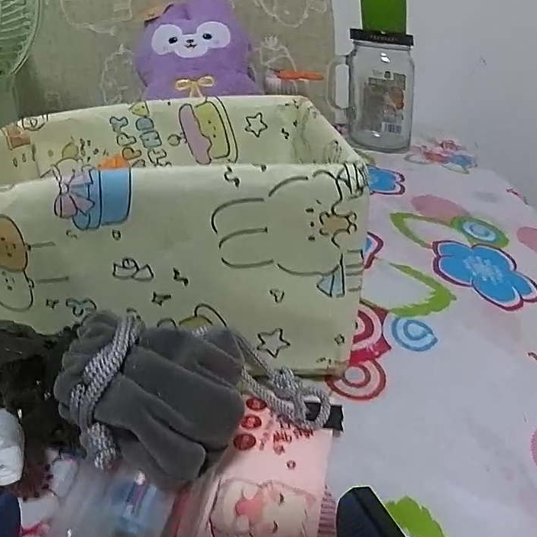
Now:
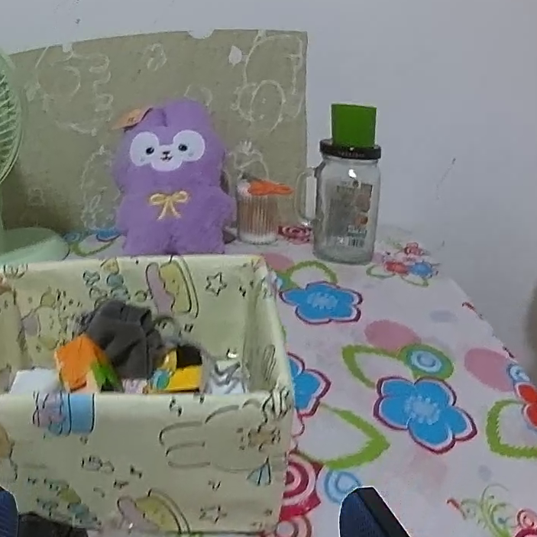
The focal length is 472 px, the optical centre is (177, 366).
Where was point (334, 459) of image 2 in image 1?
[400, 307]
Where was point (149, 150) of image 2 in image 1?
[172, 39]
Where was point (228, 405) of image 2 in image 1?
[295, 176]
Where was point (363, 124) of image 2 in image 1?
[393, 12]
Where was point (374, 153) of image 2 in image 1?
[406, 39]
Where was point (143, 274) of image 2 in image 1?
[175, 116]
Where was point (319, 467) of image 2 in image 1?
[384, 313]
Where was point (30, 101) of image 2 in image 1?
[45, 5]
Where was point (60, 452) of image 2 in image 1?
[87, 255]
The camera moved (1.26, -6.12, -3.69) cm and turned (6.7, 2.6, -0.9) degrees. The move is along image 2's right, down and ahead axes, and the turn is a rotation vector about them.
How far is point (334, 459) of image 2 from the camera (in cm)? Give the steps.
In image 1: (400, 307)
Lens distortion: too large to triangulate
Depth by eye ≈ 28.4 cm
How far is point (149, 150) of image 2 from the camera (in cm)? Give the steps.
In image 1: (172, 39)
Lens distortion: too large to triangulate
Depth by eye ≈ 52.3 cm
